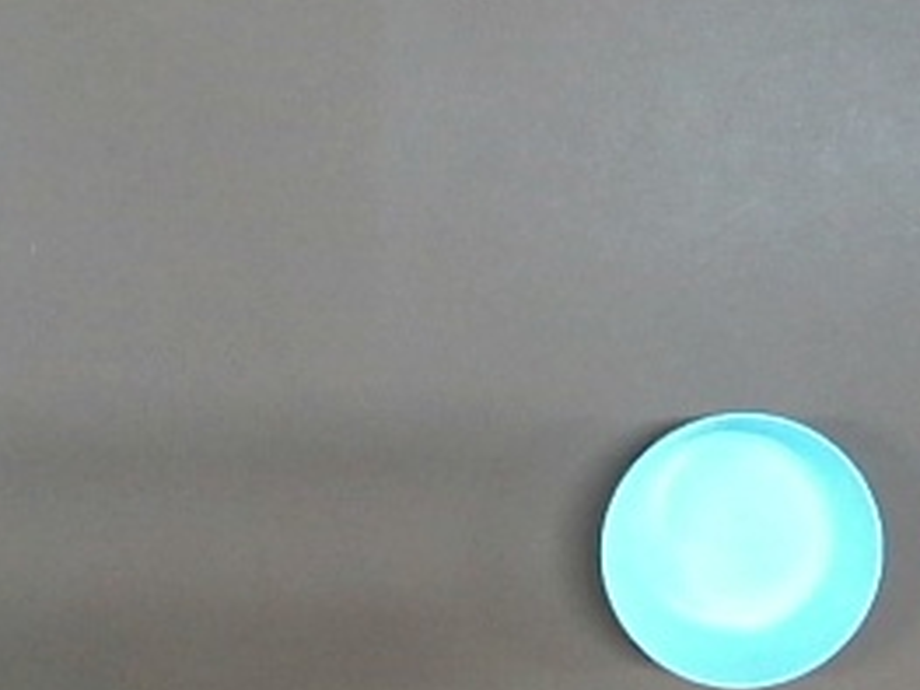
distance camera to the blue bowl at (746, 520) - 612 mm.
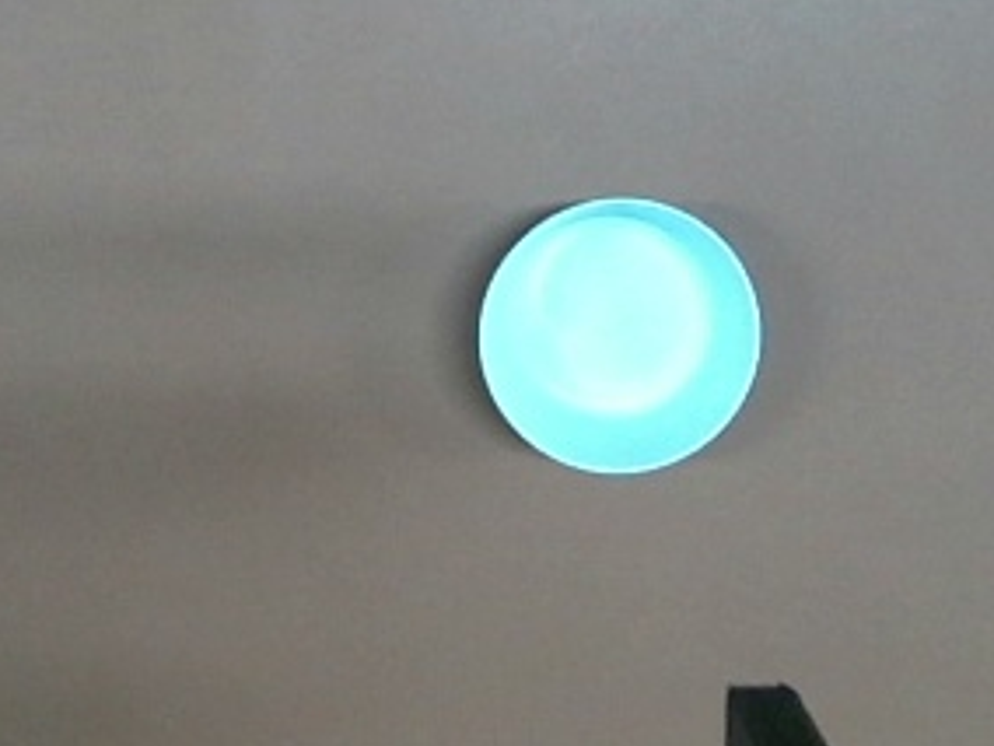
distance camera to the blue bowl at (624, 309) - 614 mm.
